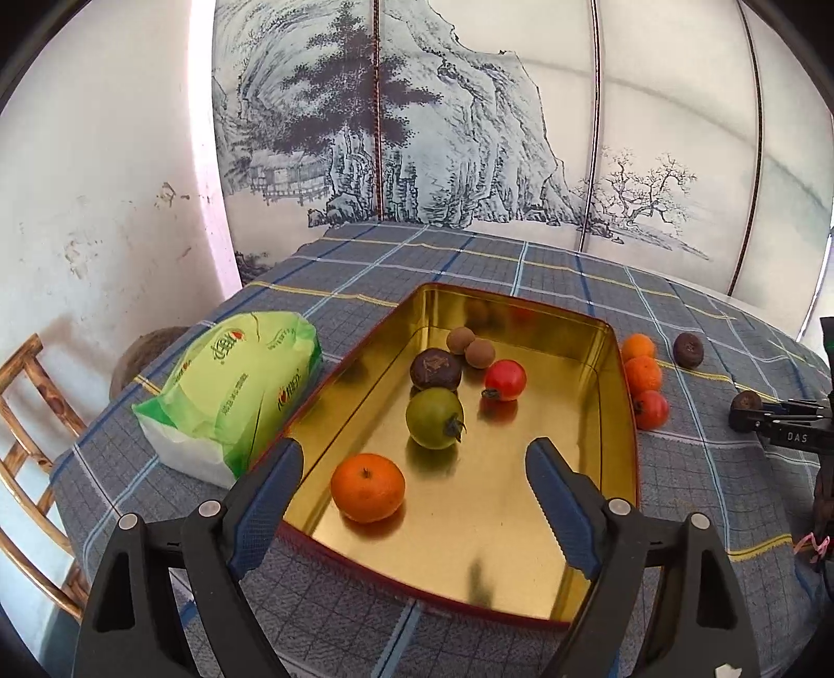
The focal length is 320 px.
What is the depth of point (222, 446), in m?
0.142
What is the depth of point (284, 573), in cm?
12.9
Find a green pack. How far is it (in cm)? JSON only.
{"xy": [238, 382], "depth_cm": 16.7}
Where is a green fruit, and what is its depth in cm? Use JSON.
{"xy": [436, 410], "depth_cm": 18.1}
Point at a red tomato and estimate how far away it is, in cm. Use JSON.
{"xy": [505, 379], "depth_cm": 21.8}
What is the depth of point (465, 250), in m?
0.509
